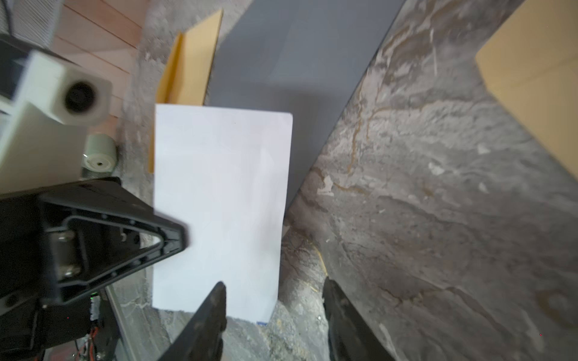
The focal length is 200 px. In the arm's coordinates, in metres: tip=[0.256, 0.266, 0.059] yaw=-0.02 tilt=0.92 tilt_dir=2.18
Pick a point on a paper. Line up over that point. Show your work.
Paper: pixel (219, 202)
Going straight down, the gripper lands at: (323, 275)
Offset right in the image ~ -0.034 m
Offset up in the image ~ 0.041 m
Image right, in the arm's axes = (cos(yaw), sin(yaw)) = (cos(-0.02), sin(-0.02)) = (1.000, -0.020)
Image up, in the arm's axes = (-sin(yaw), cos(yaw)) = (0.020, 1.000)
Move = offset right * image right + offset up * image up = -0.034 * (1.000, -0.020) + 0.041 * (0.020, 1.000) = (-0.033, 0.042) m
Goal = tip + move = (0.256, 0.266) + (-0.033, 0.042) = (0.223, 0.308) m
Distance to move = sqrt((-0.033)**2 + 0.042**2) = 0.053 m
Lined up before moving (within 0.02 m)? 0.053 >= 0.02, so no
